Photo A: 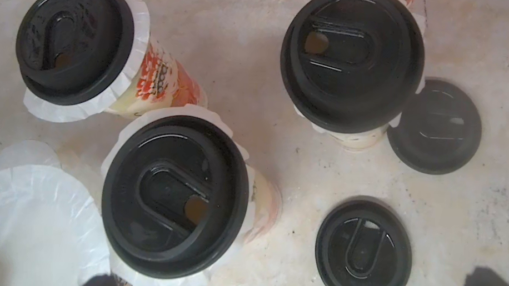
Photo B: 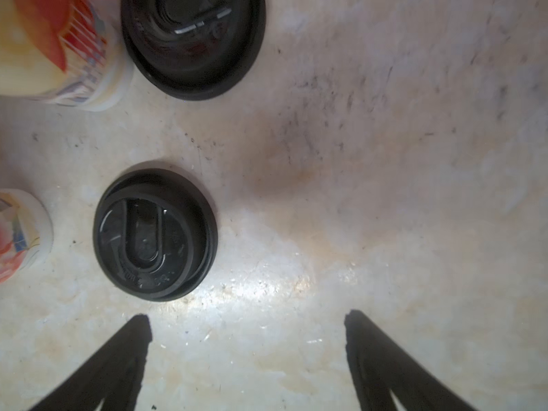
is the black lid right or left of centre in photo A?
right
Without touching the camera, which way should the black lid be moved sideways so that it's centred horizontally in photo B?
right
